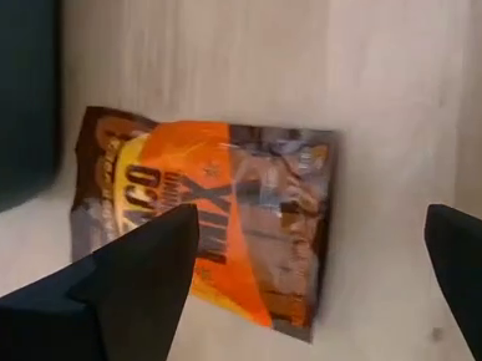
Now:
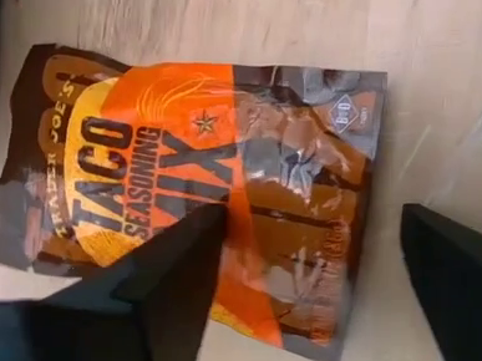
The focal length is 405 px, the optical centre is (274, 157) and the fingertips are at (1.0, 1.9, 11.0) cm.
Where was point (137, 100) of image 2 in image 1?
[163, 151]
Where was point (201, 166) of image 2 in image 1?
[209, 200]
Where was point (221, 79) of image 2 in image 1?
[220, 135]
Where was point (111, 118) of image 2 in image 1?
[146, 165]
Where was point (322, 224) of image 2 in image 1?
[292, 241]
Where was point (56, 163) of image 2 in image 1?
[109, 197]
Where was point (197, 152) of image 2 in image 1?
[206, 190]
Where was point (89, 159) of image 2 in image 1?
[132, 195]
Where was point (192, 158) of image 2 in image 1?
[202, 195]
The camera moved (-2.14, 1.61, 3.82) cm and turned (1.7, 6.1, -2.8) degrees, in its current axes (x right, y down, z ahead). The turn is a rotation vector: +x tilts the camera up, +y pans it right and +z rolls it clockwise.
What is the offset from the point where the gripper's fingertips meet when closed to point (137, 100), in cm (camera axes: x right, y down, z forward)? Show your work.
Match in image 1: (163, 151)
Lens distortion: small
With the camera's turn undone = (163, 151) rotated by (-1.7, -6.1, 2.8) degrees = (115, 156)
Shift in y = 156 - 100 = 56 px
Pixels from centre = 156 - 157 = -1 px
Depth = (focal length * move down - pixels from centre * move ahead) / shift = (405 * 1.61 - (-1) * 3.82) / 56 = (652.05 - (-3.82)) / 56 = 655.87 / 56 = 11.7 cm
Right of the camera = (x - centre x) * depth / focal length = (137 - 274) * 11.7 / 405 = -4.0 cm
Down from the camera = (y - centre y) * depth / focal length = (100 - 157) * 11.7 / 405 = -1.6 cm
Offset = (right, down, depth) - fingertips = (-4.0, -1.6, 11.7) - (1.0, 1.9, 11.0) = (-5.0, -3.5, 0.7) cm
Between the fingers? no
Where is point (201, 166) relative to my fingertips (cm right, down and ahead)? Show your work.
Match in image 1: (209, 200)
Lens distortion: small
With the camera's turn undone = (209, 200) rotated by (-1.7, -6.1, 2.8) degrees = (161, 209)
Shift in y = 209 - 166 = 43 px
Pixels from centre = 209 - 157 = 52 px
Depth = (focal length * move down - pixels from centre * move ahead) / shift = (405 * 1.61 - 52 * 3.82) / 43 = (652.05 - 198.64) / 43 = 453.41 / 43 = 10.5 cm
Right of the camera = (x - centre x) * depth / focal length = (201 - 274) * 10.5 / 405 = -1.9 cm
Down from the camera = (y - centre y) * depth / focal length = (166 - 157) * 10.5 / 405 = 0.2 cm
Offset = (right, down, depth) - fingertips = (-1.9, 0.2, 10.5) - (1.0, 1.9, 11.0) = (-2.9, -1.7, -0.5) cm
Between the fingers? maybe
